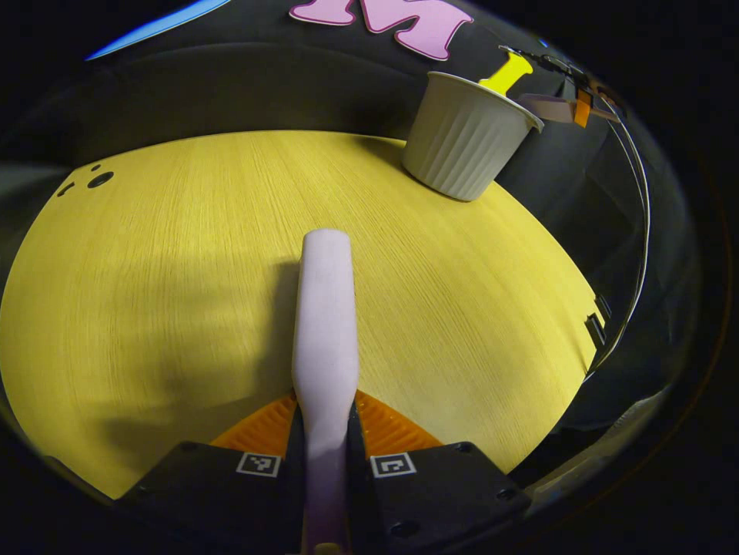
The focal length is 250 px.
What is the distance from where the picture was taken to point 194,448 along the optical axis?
52 millimetres

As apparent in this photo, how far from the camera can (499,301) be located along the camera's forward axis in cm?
28.1

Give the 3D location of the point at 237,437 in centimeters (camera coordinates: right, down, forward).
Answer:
(-5.3, 8.0, 7.4)

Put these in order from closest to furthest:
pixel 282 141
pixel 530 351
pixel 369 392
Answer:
pixel 369 392 < pixel 530 351 < pixel 282 141

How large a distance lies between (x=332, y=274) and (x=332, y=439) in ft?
0.349

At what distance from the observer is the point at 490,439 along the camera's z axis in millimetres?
166

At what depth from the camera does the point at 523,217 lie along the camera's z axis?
1.778 ft

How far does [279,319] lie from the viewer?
0.567 feet

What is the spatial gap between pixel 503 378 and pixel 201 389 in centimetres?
27.2

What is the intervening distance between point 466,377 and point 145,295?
289 mm

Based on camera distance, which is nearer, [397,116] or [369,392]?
[369,392]

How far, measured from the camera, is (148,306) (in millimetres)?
132

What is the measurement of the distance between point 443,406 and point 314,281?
0.156 m

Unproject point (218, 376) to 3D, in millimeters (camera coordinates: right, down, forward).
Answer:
(-98, 76, 129)

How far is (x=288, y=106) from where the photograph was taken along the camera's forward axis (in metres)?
0.352

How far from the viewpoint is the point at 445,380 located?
19.0 cm

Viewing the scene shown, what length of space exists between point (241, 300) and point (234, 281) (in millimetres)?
20

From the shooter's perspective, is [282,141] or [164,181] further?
[282,141]

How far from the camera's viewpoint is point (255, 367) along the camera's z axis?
0.144m

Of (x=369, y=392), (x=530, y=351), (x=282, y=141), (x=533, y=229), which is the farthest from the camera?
(x=533, y=229)

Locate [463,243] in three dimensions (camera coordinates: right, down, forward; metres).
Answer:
(0.133, -0.053, 0.327)

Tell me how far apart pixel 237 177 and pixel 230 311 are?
21.4 centimetres
